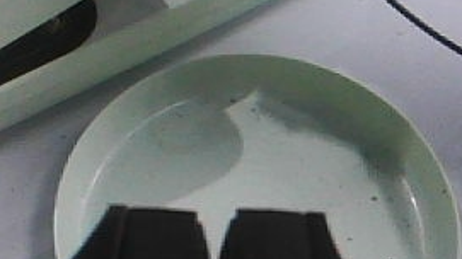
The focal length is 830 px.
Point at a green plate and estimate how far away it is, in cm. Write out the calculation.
Position in the image: (219, 135)
Edge pixels: (82, 135), (457, 236)
Apparent span = sqrt((457 - 82)^2 + (236 - 135)^2) = 388 px
Actual span ≈ 18.1 cm
Distance = focal length * actual span / apparent span = 830 * 18.1 / 388 = 38.7 cm
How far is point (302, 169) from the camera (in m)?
0.414
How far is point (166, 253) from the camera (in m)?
0.101
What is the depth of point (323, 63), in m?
0.464
